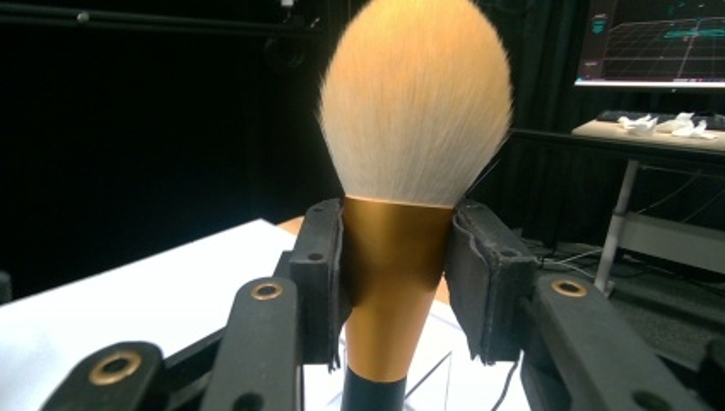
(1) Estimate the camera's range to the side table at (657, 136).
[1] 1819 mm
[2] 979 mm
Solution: [2]
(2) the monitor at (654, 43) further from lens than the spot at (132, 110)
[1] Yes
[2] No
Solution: [1]
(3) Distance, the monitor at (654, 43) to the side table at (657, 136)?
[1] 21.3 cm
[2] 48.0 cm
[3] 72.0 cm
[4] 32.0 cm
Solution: [2]
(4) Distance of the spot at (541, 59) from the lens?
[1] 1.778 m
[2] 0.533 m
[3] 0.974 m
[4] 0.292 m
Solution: [1]
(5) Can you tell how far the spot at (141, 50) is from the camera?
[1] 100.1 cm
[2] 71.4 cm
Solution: [1]
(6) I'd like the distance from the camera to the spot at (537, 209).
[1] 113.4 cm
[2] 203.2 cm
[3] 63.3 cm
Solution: [2]
